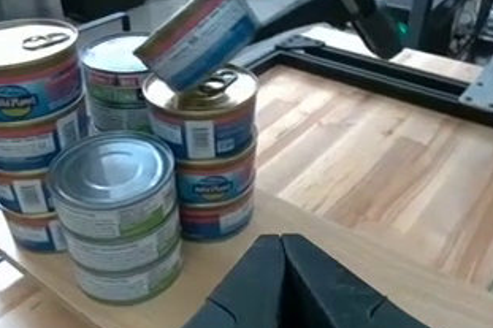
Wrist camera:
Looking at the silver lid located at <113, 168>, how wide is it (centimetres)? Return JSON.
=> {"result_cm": 8.2}
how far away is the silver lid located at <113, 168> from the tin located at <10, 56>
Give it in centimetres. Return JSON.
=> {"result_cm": 9.9}
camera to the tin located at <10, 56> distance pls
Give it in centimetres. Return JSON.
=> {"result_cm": 33.4}
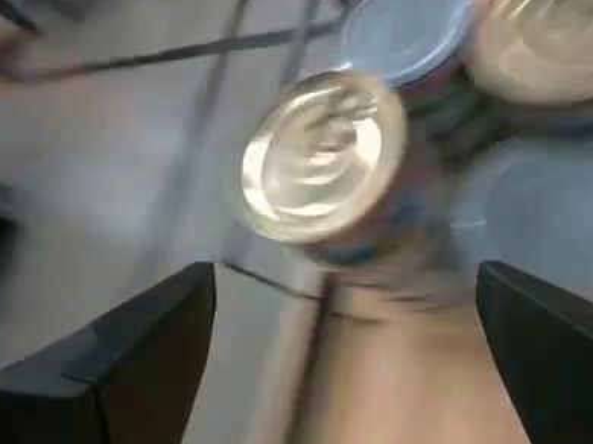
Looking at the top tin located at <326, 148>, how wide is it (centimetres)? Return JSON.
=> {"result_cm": 8.4}
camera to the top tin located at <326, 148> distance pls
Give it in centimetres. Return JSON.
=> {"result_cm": 21.8}
